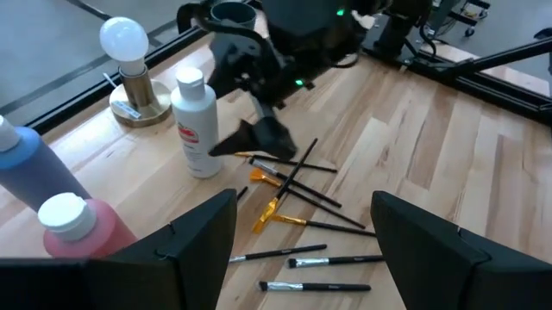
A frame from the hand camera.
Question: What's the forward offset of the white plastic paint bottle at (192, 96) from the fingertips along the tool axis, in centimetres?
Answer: 20.3 centimeters

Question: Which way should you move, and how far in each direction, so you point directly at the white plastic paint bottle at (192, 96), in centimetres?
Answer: 10.1 centimeters left / 1.6 centimeters up

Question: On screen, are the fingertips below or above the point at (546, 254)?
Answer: above

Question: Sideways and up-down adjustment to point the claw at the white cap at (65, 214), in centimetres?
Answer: 15.3 centimeters left / 4.4 centimeters down

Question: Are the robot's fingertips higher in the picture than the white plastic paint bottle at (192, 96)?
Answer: no

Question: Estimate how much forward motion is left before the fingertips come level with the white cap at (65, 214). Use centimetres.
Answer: 6.4 centimeters

